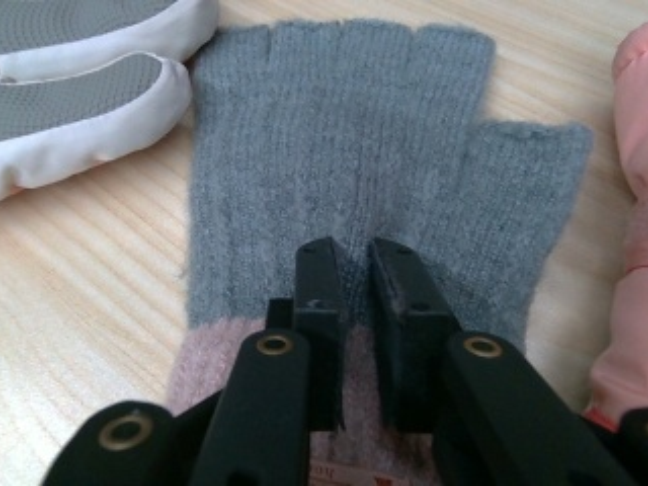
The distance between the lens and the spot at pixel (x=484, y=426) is 5.5 cm.
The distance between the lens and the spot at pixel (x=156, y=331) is 11.6 cm.
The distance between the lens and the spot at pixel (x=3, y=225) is 12.8 cm.
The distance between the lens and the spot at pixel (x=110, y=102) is 11.1 cm.
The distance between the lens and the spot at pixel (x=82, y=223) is 12.7 cm.
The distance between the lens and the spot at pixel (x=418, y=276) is 8.6 cm.
